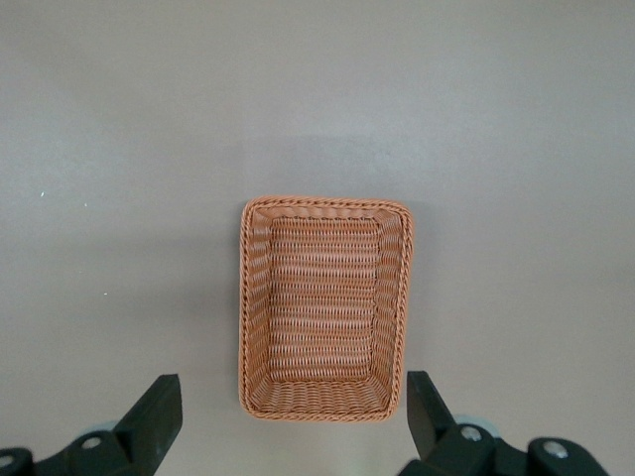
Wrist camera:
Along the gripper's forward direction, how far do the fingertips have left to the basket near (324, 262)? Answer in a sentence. Along the gripper's pointing direction, the basket lies ahead of the fingertips by 43.6 cm.
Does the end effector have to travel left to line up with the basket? No.
